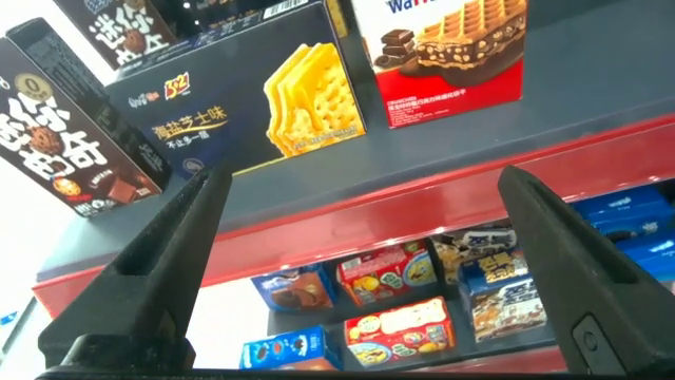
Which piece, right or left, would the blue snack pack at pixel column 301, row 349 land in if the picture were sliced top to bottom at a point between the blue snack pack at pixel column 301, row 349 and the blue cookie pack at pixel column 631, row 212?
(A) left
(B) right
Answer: (A)
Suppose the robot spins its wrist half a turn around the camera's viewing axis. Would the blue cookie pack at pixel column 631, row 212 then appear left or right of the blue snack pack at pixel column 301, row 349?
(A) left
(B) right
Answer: (A)
